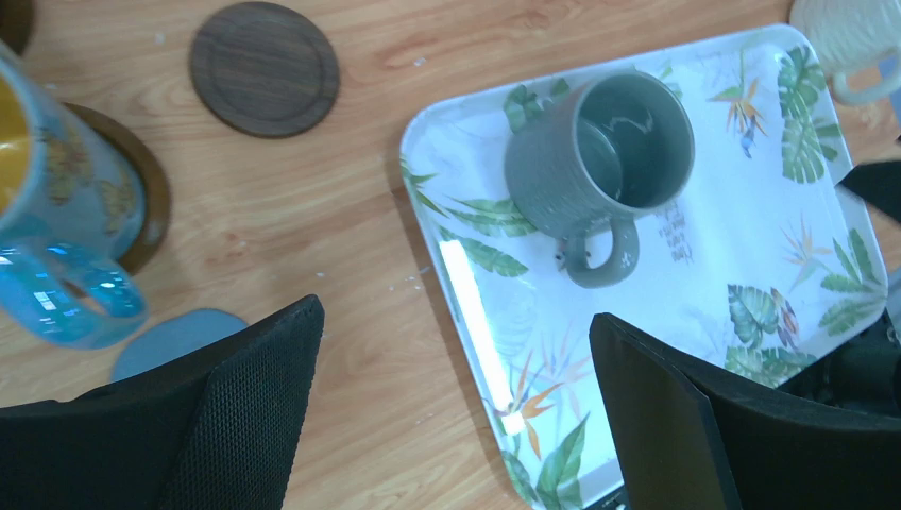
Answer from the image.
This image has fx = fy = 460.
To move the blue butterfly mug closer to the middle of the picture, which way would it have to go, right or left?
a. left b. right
b
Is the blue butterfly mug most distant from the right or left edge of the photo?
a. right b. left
a
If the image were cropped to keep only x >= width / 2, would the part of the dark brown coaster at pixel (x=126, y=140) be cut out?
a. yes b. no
a
